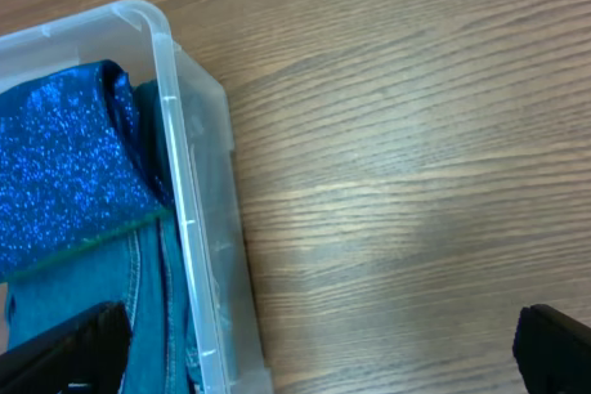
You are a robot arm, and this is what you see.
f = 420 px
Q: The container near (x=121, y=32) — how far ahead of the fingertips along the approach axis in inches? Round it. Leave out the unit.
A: 10
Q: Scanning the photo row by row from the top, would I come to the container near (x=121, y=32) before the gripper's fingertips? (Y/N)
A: Y.
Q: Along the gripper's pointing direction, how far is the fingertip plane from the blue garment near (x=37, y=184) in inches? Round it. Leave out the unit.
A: 7
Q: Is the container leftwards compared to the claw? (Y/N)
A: Y.
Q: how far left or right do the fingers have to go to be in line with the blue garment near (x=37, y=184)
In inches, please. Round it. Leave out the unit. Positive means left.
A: +8
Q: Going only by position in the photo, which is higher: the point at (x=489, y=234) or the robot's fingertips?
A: The point at (x=489, y=234).
